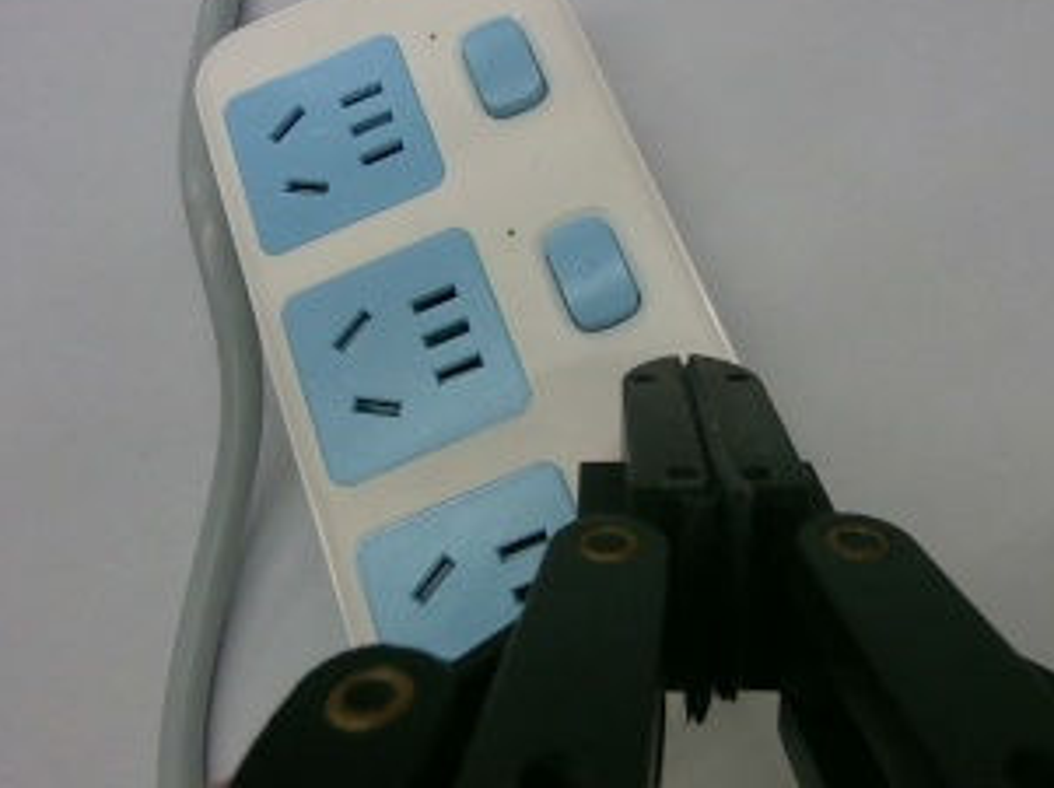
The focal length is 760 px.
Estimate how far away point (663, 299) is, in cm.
12.2
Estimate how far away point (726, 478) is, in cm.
7.8
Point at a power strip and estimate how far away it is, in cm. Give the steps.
Pixel: (467, 264)
Opposite edges: (274, 374), (663, 207)
Span in the image = √((663 - 274)² + (374 - 207)²) = 423 px
Real span ≈ 7.0 cm
Distance = focal length · real span / span in the image = 760 · 7.0 / 423 = 12.6 cm
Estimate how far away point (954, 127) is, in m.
0.157
